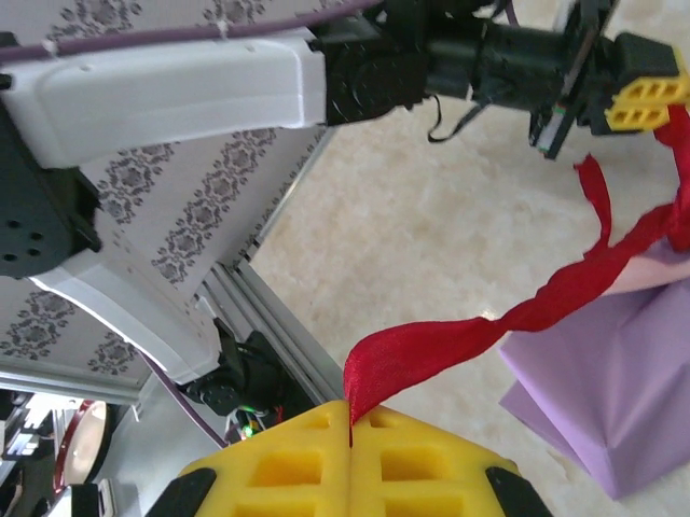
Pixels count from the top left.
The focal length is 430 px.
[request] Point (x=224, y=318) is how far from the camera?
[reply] 27.8 in.
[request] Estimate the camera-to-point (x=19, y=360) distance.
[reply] 26.6 in.
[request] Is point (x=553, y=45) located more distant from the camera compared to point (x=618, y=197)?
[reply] No.
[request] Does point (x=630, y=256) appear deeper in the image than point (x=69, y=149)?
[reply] Yes.
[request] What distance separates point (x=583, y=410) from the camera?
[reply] 10.7 in.
